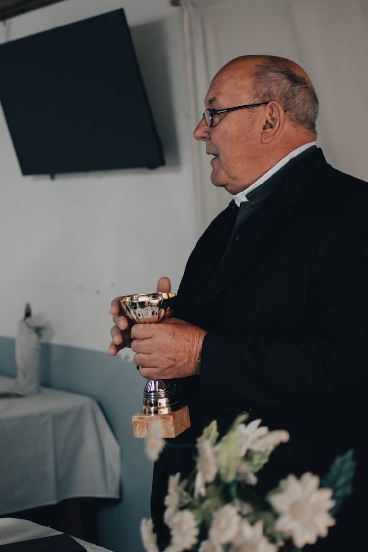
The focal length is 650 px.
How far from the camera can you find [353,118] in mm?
2102

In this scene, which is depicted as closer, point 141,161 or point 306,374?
point 306,374

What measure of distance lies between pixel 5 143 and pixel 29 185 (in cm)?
32

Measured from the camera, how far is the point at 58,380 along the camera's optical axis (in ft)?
10.9

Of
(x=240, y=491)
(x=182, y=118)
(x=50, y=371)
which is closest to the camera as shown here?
(x=240, y=491)

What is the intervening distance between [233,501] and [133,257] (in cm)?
227

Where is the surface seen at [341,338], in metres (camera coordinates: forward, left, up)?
(1.25, -0.30, -0.12)

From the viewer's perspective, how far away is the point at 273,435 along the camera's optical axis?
0.74 meters

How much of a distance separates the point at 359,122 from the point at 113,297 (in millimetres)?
1431

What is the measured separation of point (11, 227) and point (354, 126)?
6.88 ft

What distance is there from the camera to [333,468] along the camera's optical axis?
2.30 feet

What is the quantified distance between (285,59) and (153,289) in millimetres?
1482

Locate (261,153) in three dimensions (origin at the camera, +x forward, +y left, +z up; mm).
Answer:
(1527, -182, 288)

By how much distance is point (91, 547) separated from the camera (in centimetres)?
126

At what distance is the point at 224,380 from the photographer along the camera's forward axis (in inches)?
52.3

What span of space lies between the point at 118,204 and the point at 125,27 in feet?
2.56

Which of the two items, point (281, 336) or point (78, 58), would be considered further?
point (78, 58)

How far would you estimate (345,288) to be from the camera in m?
1.28

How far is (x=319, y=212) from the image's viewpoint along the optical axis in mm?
1397

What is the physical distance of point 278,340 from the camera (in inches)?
51.5

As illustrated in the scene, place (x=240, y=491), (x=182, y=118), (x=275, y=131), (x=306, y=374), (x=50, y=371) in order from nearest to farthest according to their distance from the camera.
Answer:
(x=240, y=491), (x=306, y=374), (x=275, y=131), (x=182, y=118), (x=50, y=371)

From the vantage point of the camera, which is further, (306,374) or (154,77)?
(154,77)

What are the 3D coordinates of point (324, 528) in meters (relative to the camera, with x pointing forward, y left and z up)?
(0.64, -0.14, -0.25)
